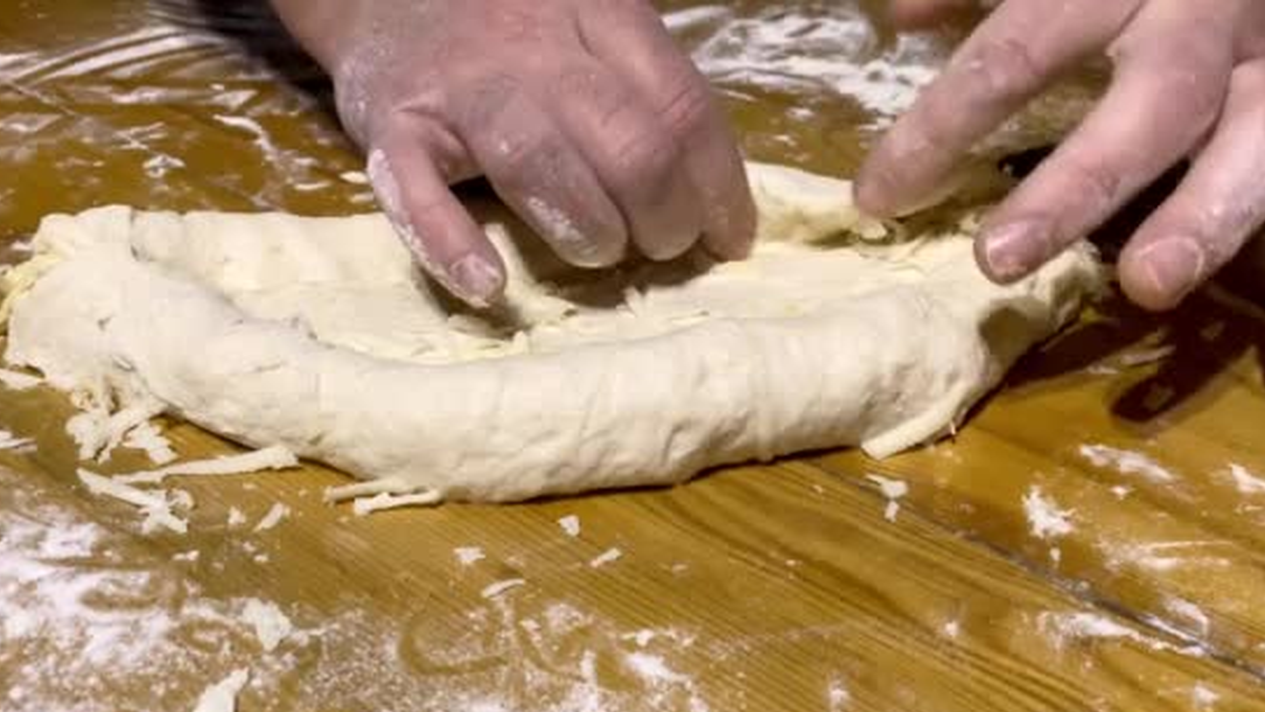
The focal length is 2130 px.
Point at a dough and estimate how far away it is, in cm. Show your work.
Position in the image: (540, 353)
Edge pixels: (17, 334), (1044, 334)
Apparent size = 1044 - 17 = 1027 px
True size ~ 27.0 cm
Distance from the camera = focal length * true size / apparent size = 2130 * 27.0 / 1027 = 56.0 cm
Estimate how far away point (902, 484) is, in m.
0.55
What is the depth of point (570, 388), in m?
0.53
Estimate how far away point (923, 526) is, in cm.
53.5
